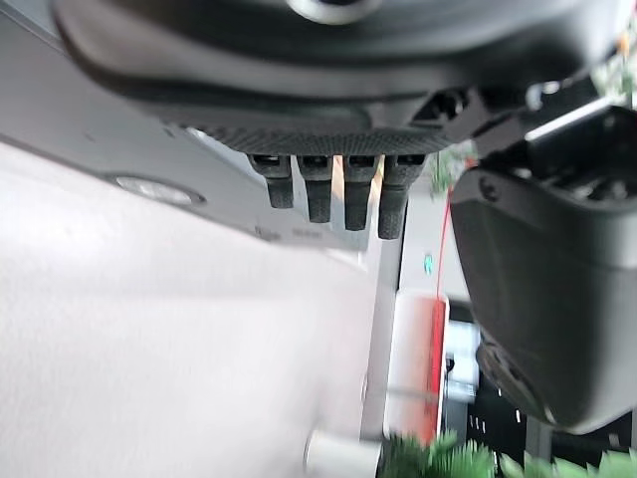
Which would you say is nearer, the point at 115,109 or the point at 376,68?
the point at 376,68

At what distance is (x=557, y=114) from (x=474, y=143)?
16 mm

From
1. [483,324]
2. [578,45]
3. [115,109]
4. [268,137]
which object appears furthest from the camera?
[115,109]

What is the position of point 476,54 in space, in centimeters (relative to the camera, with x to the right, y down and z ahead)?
(2.1, -2.9, 4.4)

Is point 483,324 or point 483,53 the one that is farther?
point 483,324

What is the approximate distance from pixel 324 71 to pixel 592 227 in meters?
0.056

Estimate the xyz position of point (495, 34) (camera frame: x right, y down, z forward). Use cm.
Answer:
(2.3, -3.0, 4.2)

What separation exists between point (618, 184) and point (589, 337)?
33mm

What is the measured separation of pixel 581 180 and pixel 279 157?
0.093 meters

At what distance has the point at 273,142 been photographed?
0.231 ft

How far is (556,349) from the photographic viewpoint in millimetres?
73

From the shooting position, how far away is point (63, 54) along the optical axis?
261mm

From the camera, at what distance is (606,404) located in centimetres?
7.2

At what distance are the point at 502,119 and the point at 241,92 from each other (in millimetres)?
51

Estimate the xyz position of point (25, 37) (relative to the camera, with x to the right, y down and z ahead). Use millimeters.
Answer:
(-255, -175, 239)

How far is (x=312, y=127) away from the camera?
61 millimetres

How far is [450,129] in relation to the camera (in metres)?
0.065

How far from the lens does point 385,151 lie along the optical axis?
75mm

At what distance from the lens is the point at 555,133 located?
6.0cm

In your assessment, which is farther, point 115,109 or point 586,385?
point 115,109

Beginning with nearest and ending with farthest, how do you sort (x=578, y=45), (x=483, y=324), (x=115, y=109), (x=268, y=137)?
1. (x=578, y=45)
2. (x=268, y=137)
3. (x=483, y=324)
4. (x=115, y=109)

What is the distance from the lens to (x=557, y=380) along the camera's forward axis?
0.078 m
